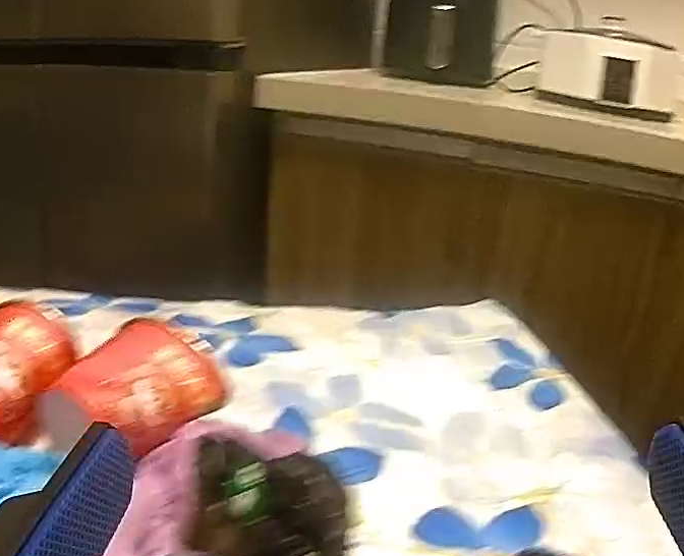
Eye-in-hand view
**Give an estimate of the distance between the blue-flowered cloth at (446, 367) and the counter at (599, 127). Use a full sentence.**
The distance of the blue-flowered cloth at (446, 367) from the counter at (599, 127) is about 48.3 cm.

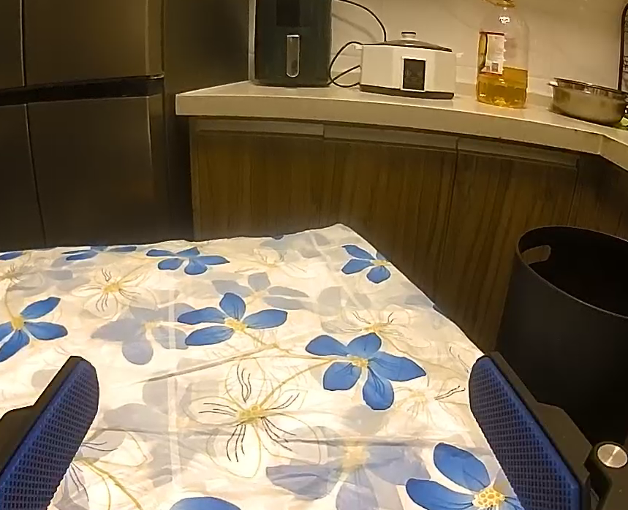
**Give an estimate of the distance between pixel (567, 503) and the dark refrigerator at (82, 39). Use a full sentence.**
The distance of pixel (567, 503) from the dark refrigerator at (82, 39) is about 104.0 cm.

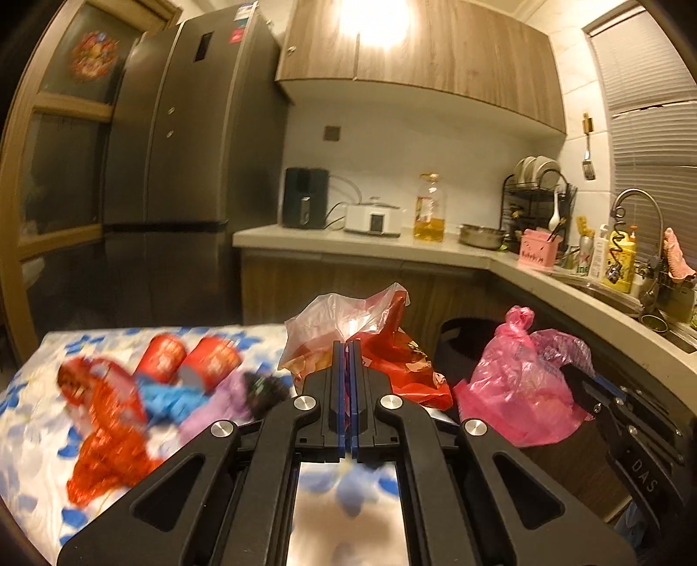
**Give an estimate of the distance between the purple bag at (214, 413) and the fridge at (174, 196). Use a full sentence.**
The distance of the purple bag at (214, 413) from the fridge at (174, 196) is about 85.4 cm.

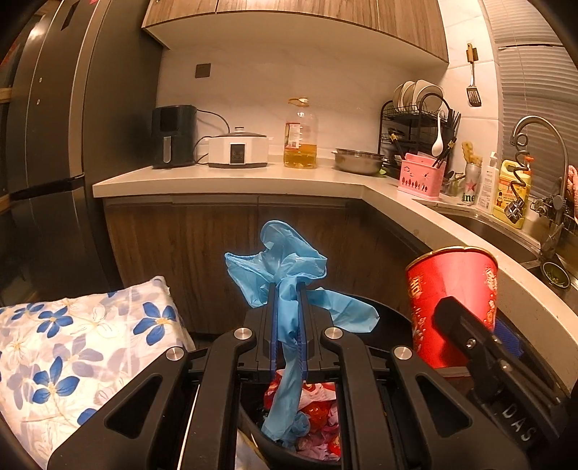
**Give an estimate of the distance between the blue glove at (285, 274) and the counter at (224, 180). Use a full sentence.**
The distance of the blue glove at (285, 274) from the counter at (224, 180) is about 58.4 cm.

